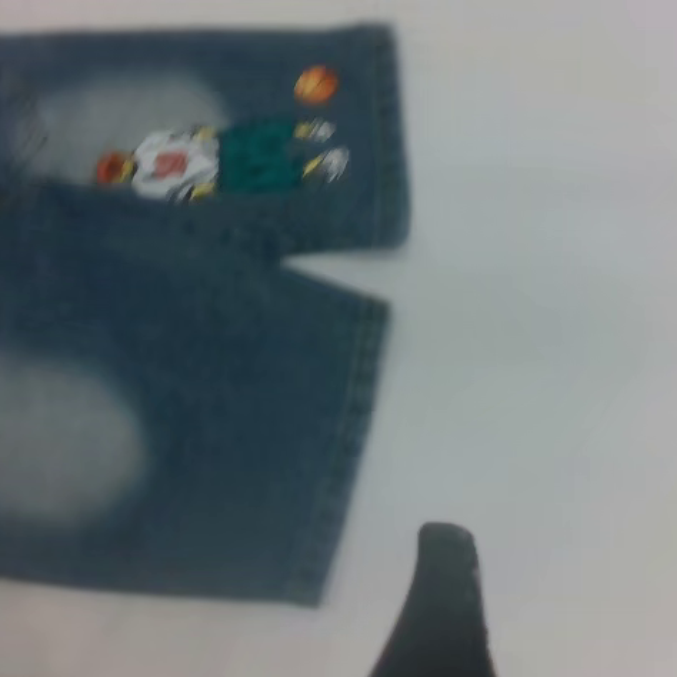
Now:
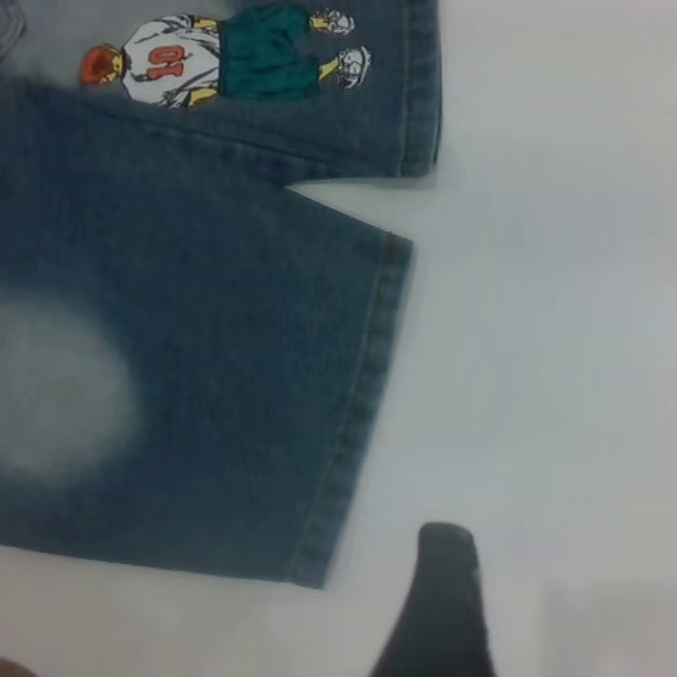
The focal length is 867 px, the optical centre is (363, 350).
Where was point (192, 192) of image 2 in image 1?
[195, 267]
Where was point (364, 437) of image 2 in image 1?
[352, 471]
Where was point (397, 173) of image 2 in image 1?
[375, 245]
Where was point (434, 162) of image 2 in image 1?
[405, 237]
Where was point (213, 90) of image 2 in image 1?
[212, 187]
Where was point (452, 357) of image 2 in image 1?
[427, 399]
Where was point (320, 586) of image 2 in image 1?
[315, 605]
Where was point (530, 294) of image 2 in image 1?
[492, 343]
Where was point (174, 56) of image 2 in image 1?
[178, 160]
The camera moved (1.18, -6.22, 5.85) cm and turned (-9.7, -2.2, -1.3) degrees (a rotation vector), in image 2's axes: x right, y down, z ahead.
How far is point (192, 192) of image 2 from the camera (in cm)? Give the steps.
Same point in image 1: (195, 267)
Lens distortion: small
Without the rotation = (195, 267) rotated by (9.7, 2.2, 1.3) degrees = (228, 112)
Shift in y = 112 − 192 = -80 px
Pixels from centre = 112 − 350 = -238 px
Depth = (focal length × move down − pixels from centre × move ahead) ÷ shift = (867 × (-6.22) − (-238) × 5.85) ÷ (-80) = (-5392.74 − (-1392.3)) ÷ (-80) = -4000.44 ÷ (-80) = 50.0 cm
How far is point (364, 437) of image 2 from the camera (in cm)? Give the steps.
Same point in image 1: (352, 471)
Lens distortion: small
Without the rotation = (352, 471) rotated by (9.7, 2.2, 1.3) degrees = (384, 324)
Shift in y = 324 − 437 = -113 px
Pixels from centre = 324 − 350 = -26 px
Depth = (focal length × move down − pixels from centre × move ahead) ÷ shift = (867 × (-6.22) − (-26) × 5.85) ÷ (-113) = (-5392.74 − (-152.1)) ÷ (-113) = -5240.64 ÷ (-113) = 46.4 cm
